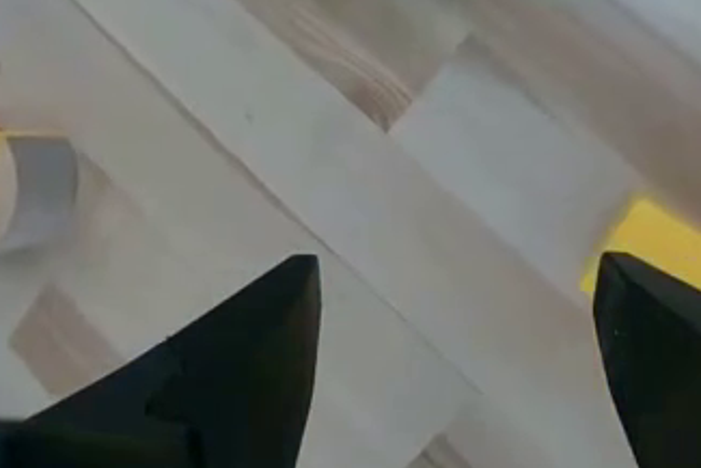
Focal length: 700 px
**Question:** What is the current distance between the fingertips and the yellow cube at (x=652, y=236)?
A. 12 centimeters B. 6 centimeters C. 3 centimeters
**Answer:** A.

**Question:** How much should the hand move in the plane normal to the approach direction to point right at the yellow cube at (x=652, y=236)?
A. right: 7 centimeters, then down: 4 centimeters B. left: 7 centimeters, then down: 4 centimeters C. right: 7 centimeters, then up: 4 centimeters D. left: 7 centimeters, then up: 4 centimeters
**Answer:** A.

